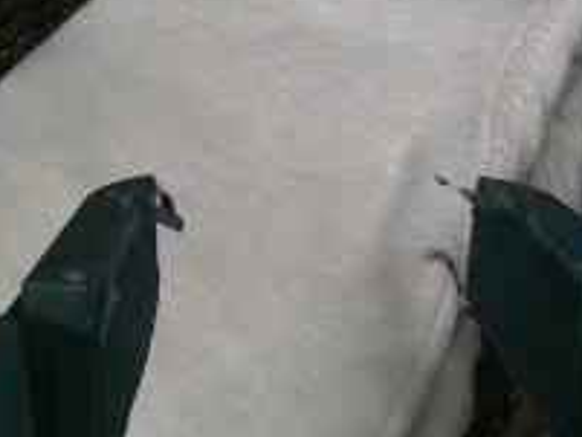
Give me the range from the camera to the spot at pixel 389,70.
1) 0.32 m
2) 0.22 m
2) 0.22 m
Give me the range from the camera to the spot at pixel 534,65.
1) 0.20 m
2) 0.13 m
1) 0.20 m
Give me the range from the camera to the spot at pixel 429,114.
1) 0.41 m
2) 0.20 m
2) 0.20 m
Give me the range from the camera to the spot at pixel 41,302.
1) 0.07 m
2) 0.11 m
1) 0.07 m
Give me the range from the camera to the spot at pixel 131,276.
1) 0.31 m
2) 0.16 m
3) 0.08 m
3) 0.08 m
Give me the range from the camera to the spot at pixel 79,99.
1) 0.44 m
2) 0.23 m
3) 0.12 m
2) 0.23 m
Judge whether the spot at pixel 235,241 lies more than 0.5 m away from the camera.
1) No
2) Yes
1) No
